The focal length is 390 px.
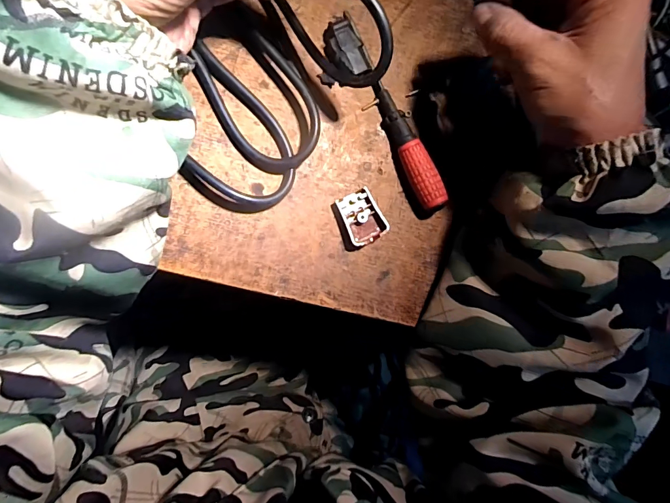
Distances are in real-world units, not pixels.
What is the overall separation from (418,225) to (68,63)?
0.250 m

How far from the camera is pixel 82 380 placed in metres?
0.259

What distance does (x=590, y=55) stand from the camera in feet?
0.695

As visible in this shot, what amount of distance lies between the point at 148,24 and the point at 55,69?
4.9 centimetres

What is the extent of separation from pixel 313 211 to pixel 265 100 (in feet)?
0.298

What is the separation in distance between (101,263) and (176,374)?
34.6 cm

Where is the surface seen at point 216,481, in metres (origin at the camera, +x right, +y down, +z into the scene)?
(-0.083, 0.162, 0.277)

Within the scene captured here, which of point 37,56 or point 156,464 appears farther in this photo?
point 156,464

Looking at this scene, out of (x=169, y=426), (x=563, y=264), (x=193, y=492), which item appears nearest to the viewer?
(x=563, y=264)

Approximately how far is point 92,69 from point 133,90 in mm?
18

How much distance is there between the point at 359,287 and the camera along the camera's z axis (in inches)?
12.45

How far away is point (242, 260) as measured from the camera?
0.296m

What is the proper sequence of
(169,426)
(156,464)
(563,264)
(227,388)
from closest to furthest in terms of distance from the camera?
1. (563,264)
2. (156,464)
3. (169,426)
4. (227,388)

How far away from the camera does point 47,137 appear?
0.190m

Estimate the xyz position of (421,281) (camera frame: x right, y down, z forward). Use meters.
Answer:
(0.072, 0.025, 0.327)

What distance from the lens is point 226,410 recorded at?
1.583ft

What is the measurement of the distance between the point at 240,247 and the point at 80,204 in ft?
0.376

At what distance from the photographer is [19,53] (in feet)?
0.544

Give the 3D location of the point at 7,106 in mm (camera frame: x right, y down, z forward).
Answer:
(-152, -67, 182)

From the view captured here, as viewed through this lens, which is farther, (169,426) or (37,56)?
(169,426)

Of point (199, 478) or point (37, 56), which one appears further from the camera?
point (199, 478)

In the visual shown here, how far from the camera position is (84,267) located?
0.730 ft

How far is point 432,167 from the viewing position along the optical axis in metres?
0.306
